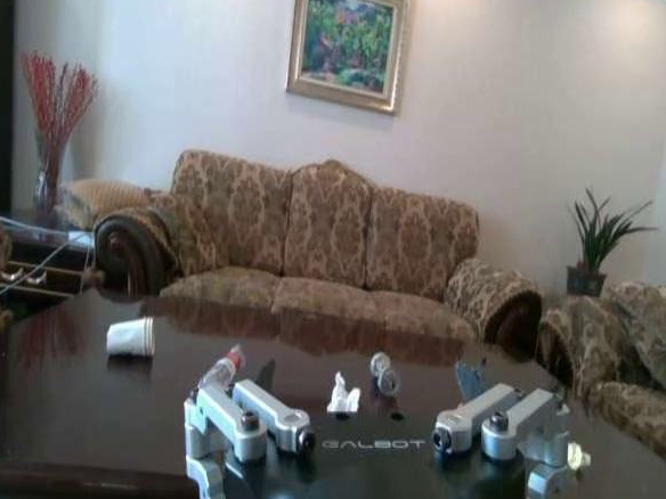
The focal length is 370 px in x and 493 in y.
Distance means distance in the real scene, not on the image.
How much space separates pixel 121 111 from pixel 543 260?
330.4 cm

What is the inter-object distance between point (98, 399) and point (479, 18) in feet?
9.725

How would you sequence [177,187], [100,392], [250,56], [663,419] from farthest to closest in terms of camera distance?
[250,56], [177,187], [663,419], [100,392]

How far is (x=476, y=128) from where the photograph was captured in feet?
9.249

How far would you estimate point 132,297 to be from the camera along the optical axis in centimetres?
138.4

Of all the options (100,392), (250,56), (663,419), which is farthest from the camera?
(250,56)

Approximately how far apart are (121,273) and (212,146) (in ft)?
3.559

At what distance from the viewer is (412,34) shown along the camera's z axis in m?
2.732

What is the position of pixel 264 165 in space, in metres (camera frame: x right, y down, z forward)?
(-0.461, -0.425, 2.510)

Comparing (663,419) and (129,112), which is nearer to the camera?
(663,419)

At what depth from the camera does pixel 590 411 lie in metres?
1.123

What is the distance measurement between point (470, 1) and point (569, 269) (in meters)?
1.705

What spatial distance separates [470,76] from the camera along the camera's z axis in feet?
9.135

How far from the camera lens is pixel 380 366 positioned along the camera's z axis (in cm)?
105.2

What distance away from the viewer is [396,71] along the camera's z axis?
8.920 ft

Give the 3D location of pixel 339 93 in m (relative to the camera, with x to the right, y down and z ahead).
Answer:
(0.050, -0.862, 2.730)

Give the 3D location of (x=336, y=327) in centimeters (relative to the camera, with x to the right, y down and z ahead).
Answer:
(1.8, 23.2, 147.9)

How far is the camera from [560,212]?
9.562 ft

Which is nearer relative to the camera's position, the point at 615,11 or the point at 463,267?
the point at 463,267

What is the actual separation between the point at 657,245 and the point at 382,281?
2.346m

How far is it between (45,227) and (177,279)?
0.865 m

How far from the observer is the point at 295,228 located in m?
2.480

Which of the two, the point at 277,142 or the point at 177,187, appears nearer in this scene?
the point at 177,187
